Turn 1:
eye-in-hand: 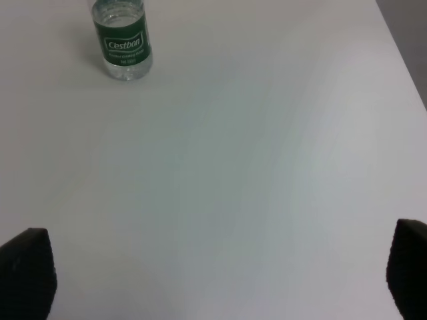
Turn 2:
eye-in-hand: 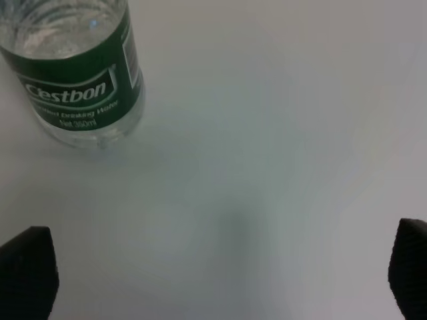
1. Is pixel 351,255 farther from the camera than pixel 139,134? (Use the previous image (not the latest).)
Nope
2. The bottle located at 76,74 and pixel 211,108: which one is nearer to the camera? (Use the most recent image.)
The bottle located at 76,74
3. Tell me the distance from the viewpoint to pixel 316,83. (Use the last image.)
25.3 cm
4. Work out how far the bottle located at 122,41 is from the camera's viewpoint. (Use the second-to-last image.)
43.7 cm
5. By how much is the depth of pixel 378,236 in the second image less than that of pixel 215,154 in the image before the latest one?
21.7 cm
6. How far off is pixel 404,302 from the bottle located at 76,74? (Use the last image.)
13.4 cm
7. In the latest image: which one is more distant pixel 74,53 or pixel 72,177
Pixel 72,177
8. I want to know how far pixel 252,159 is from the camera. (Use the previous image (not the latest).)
42.3 cm
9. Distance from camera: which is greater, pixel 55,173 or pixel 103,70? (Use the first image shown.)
Pixel 103,70
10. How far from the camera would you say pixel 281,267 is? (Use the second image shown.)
19.4 cm
